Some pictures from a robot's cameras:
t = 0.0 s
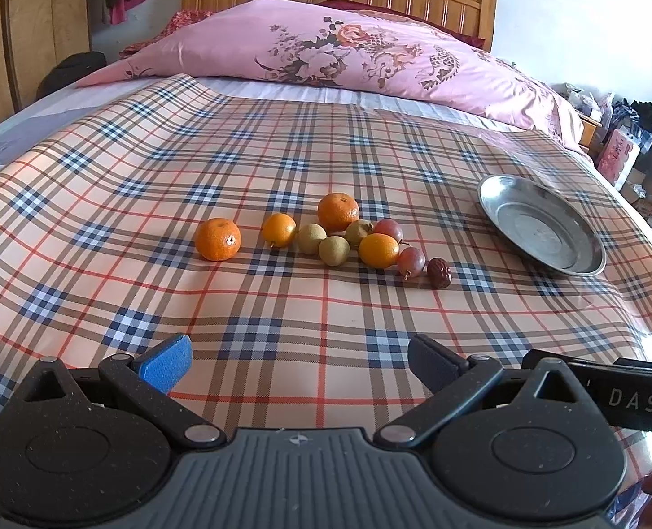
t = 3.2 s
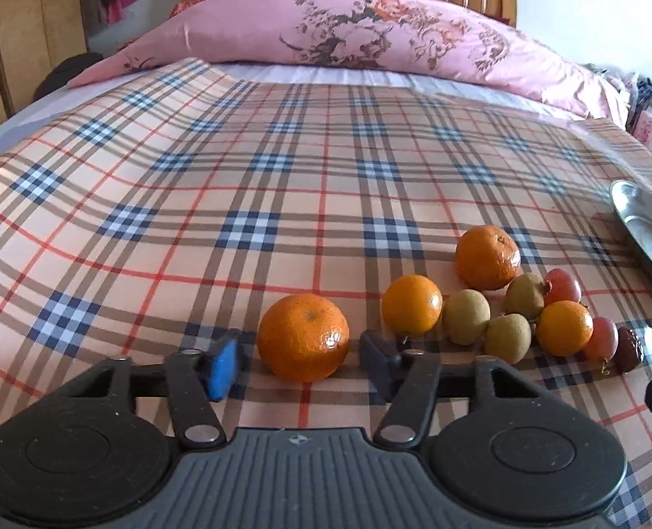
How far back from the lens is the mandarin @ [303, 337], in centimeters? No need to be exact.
14 centimetres

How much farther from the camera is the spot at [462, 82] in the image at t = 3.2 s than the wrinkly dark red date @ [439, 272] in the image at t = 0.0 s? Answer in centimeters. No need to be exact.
36 centimetres

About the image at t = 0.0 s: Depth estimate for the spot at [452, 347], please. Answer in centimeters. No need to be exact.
23 centimetres

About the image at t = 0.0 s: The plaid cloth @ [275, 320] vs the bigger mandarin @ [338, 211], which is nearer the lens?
the plaid cloth

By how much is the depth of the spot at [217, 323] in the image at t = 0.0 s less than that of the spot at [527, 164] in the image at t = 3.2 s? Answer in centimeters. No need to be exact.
9 centimetres

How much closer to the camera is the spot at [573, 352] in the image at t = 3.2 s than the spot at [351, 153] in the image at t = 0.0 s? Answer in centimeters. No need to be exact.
34 centimetres

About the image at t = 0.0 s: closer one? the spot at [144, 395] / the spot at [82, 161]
the spot at [144, 395]

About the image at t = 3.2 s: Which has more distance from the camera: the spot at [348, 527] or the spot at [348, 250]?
the spot at [348, 250]

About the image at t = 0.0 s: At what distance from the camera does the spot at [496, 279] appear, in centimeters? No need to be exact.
31 centimetres

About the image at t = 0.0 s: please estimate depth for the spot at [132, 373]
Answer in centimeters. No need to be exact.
8 centimetres

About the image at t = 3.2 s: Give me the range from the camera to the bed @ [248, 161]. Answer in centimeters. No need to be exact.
29 centimetres

